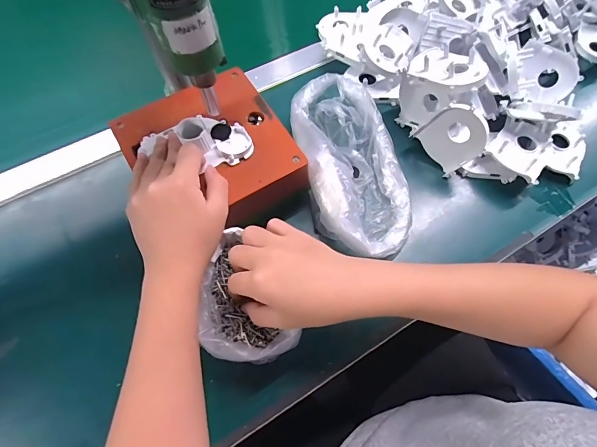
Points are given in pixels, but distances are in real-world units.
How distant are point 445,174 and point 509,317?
0.645 ft

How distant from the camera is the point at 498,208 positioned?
0.410 m

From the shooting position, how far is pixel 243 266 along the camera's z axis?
1.032ft

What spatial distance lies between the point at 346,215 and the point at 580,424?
240 millimetres

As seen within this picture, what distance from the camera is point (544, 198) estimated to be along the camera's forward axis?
0.406m

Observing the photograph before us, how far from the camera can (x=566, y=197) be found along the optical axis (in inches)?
15.99

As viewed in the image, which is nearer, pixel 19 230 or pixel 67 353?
pixel 67 353

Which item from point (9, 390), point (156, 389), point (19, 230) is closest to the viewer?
point (156, 389)

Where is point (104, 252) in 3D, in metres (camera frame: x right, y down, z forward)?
(-0.212, 0.032, 0.422)

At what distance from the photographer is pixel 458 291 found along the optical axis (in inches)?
11.41

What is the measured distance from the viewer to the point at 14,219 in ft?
1.397

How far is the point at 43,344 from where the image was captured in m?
0.376

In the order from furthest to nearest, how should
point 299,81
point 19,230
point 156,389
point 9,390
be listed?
point 299,81, point 19,230, point 9,390, point 156,389

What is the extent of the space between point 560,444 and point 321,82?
0.406 m

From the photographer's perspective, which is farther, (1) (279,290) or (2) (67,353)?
(2) (67,353)

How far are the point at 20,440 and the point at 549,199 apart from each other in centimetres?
59.1

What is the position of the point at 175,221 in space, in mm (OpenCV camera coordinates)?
(-98, -2, 302)

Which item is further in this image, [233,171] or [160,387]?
[233,171]

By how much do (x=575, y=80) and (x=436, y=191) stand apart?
23.3cm

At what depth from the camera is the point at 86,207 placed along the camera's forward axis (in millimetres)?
434

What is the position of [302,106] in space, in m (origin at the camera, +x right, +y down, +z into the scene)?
(0.006, -0.140, 0.434)

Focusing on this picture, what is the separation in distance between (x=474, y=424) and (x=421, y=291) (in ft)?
0.358

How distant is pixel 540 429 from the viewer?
0.720ft
